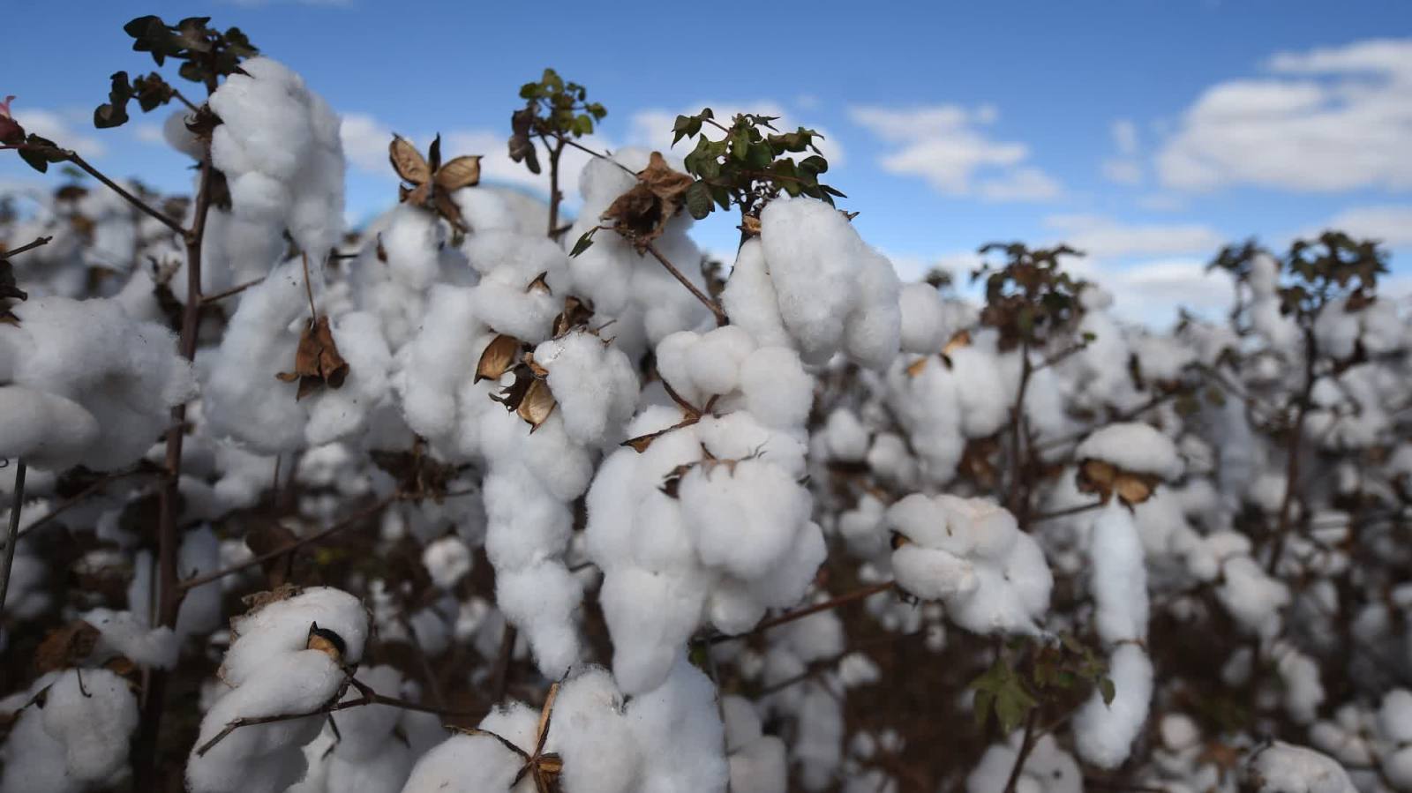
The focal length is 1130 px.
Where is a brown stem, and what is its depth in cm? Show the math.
Pixel: (171, 487)
Endpoints: (148, 786), (205, 154)
Apparent size = sqrt((205 - 148)^2 + (786 - 154)^2) = 635 px
Actual size ≈ 29.4 cm
Depth = focal length * actual size / apparent size = 1130 * 29.4 / 635 = 52.3 cm
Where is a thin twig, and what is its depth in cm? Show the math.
Pixel: (291, 545)
Endpoints: (181, 587), (399, 497)
Apparent size = sqrt((399 - 181)^2 + (587 - 497)^2) = 236 px
Actual size ≈ 11.0 cm
Depth = focal length * actual size / apparent size = 1130 * 11.0 / 236 = 52.7 cm
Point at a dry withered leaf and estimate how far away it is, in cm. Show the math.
Pixel: (649, 202)
Endpoints: (625, 235), (672, 171)
Apparent size = sqrt((672 - 625)^2 + (235 - 171)^2) = 79 px
Actual size ≈ 3.1 cm
Depth = focal length * actual size / apparent size = 1130 * 3.1 / 79 = 44.3 cm
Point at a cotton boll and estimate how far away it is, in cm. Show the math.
Pixel: (280, 154)
Endpoints: (244, 63), (321, 256)
Apparent size = sqrt((321 - 244)^2 + (256 - 63)^2) = 208 px
Actual size ≈ 8.9 cm
Depth = focal length * actual size / apparent size = 1130 * 8.9 / 208 = 48.4 cm
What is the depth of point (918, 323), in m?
0.48
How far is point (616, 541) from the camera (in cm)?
33.4
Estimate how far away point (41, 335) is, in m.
0.39
